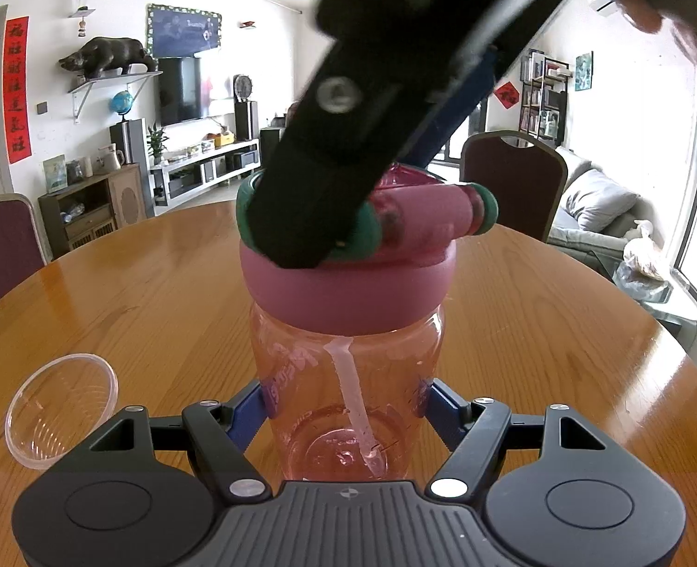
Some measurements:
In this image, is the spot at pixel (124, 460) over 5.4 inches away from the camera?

no

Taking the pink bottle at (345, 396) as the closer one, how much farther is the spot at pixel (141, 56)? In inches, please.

approximately 97.0 inches

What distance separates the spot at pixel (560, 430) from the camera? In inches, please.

approximately 3.0 inches

